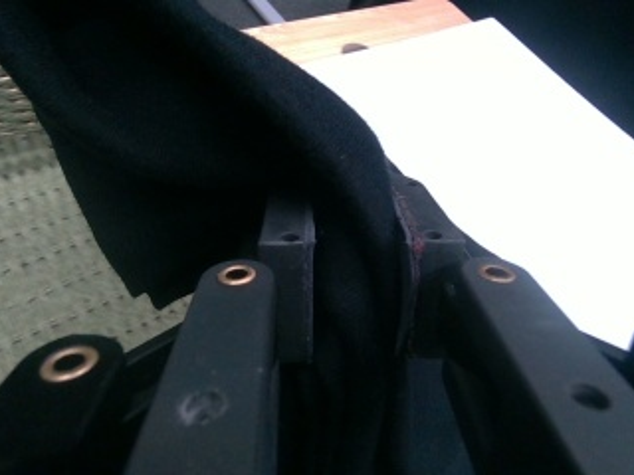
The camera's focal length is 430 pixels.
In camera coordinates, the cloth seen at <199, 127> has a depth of 4 inches.
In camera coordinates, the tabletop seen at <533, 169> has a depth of 19 inches.
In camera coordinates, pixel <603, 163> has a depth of 20 inches.
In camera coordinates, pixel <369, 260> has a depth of 4 inches.
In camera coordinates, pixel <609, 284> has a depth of 16 inches.
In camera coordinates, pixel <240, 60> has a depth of 3 inches.
